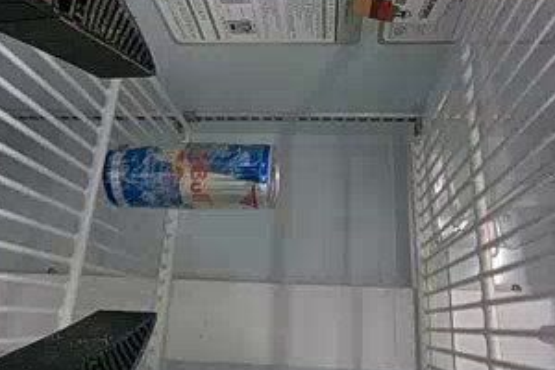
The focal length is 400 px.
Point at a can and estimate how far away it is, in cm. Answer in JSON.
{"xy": [209, 176], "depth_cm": 30.1}
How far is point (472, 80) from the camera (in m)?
0.290
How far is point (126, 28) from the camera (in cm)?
16.1
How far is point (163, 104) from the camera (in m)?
0.439
